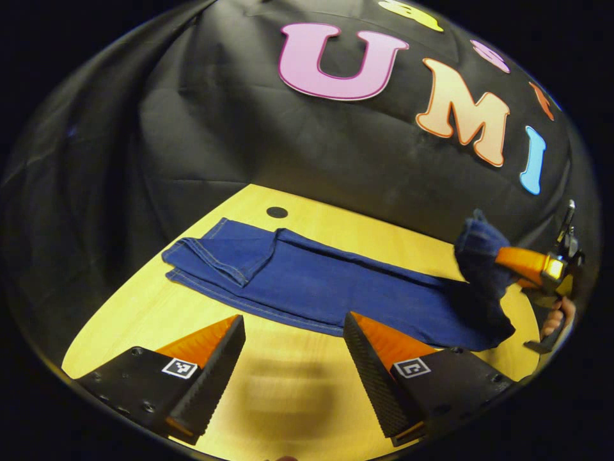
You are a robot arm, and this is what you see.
depth of the surface at (406, 125)
A) 0.11 meters
B) 0.40 meters
C) 0.21 meters
B)
depth of the cuffs seen at (210, 253)
A) 0.51 meters
B) 0.31 meters
B)
depth of the surface at (348, 272)
A) 0.66 meters
B) 1.21 meters
C) 0.20 meters
D) 0.36 meters
D)
depth of the surface at (242, 218)
A) 0.84 meters
B) 0.46 meters
C) 1.53 meters
D) 0.25 meters
B)
depth of the surface at (225, 116)
A) 0.48 meters
B) 1.02 meters
A)
depth of the surface at (219, 212)
A) 0.87 meters
B) 0.45 meters
C) 1.67 meters
B)
Looking at this photo, what's the depth of the surface at (298, 162)?
A) 0.14 meters
B) 0.35 meters
C) 0.22 meters
D) 0.55 meters
D)
